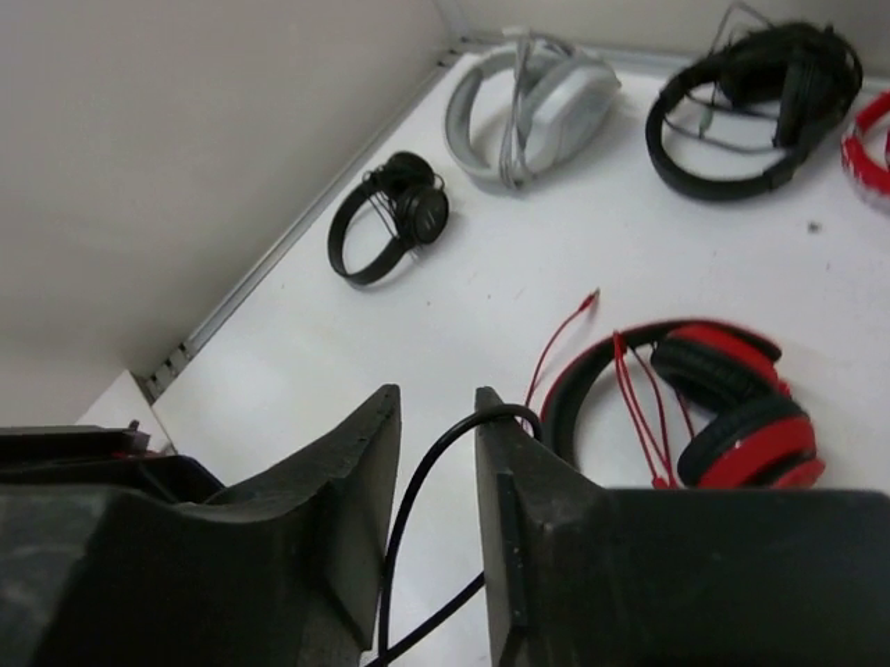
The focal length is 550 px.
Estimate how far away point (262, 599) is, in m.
0.056
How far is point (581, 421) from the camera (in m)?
0.461
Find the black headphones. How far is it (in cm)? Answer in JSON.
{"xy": [403, 188], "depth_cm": 65.9}
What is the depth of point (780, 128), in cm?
48.0
